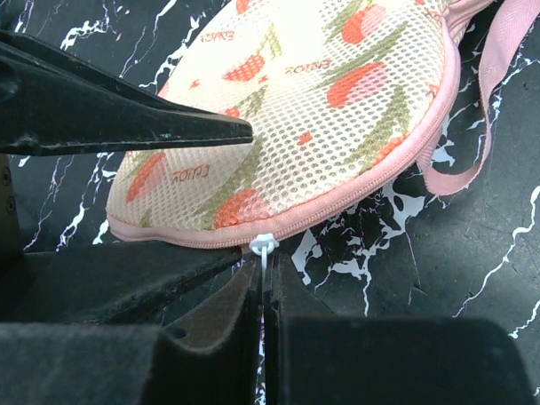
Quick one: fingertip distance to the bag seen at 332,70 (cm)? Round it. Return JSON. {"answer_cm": 9}
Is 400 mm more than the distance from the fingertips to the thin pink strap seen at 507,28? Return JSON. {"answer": true}
